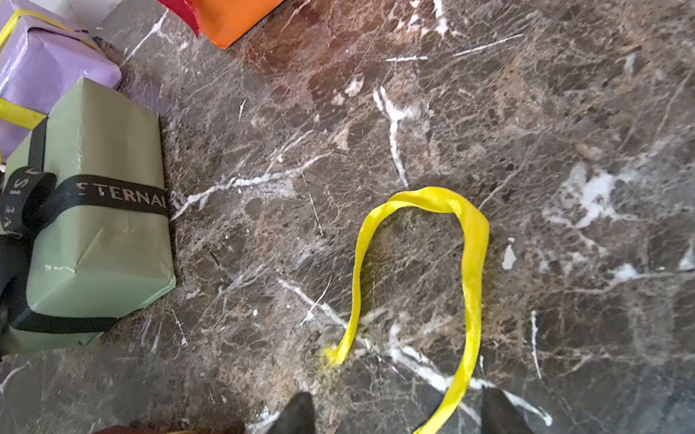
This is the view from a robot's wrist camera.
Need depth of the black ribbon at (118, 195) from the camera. 29.0 cm
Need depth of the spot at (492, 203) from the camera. 17.2 cm
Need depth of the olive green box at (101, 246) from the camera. 26.3 cm
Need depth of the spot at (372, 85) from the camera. 23.0 cm
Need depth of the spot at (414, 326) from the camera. 18.4 cm
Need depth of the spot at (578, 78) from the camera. 15.9 cm
